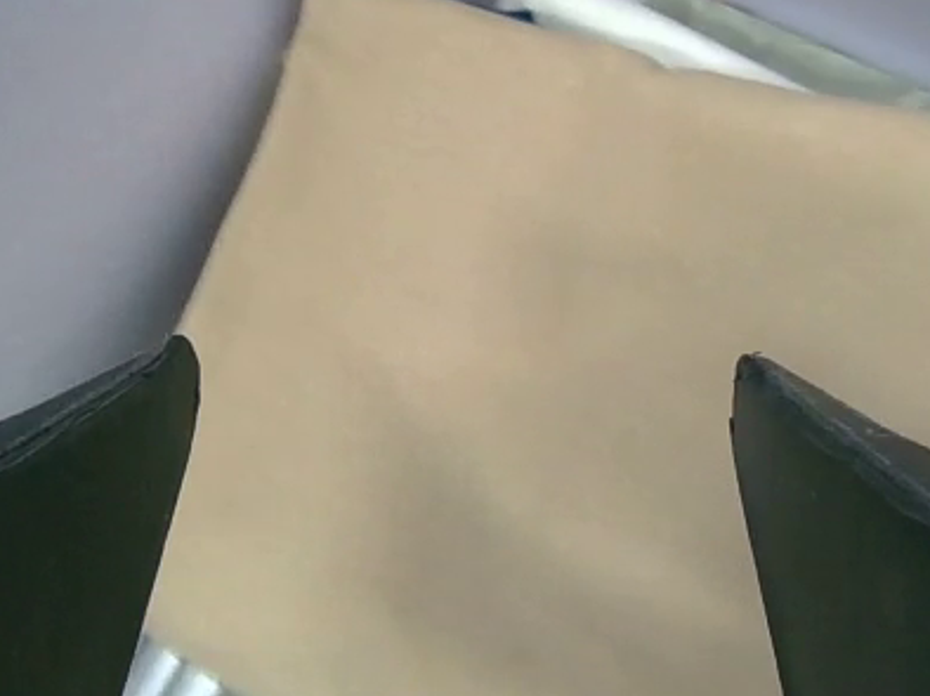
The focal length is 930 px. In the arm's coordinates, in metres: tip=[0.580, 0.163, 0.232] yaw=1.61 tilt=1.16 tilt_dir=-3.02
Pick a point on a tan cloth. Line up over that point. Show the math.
Tan cloth: at (511, 244)
Spot straight below the gripper: (555, 434)
Offset right in the image ≈ -0.013 m
Offset up in the image ≈ 0.054 m
Image right, in the arm's axes = (cos(yaw), sin(yaw)) = (cos(1.61), sin(1.61)) = (-0.039, 0.999)
Image up, in the arm's axes = (-sin(yaw), cos(yaw)) = (-0.999, -0.039)
Move = offset right · image right + offset up · image up = -0.013 · (-0.039, 0.999) + 0.054 · (-0.999, -0.039) = (-0.053, -0.015) m
New position = tip + move = (0.580, 0.163) + (-0.053, -0.015) = (0.527, 0.148) m
Length of the move = √((-0.053)² + (-0.015)²) = 0.055 m
Lined up before the move (within 0.02 m)? 0.055 ≥ 0.02, so no
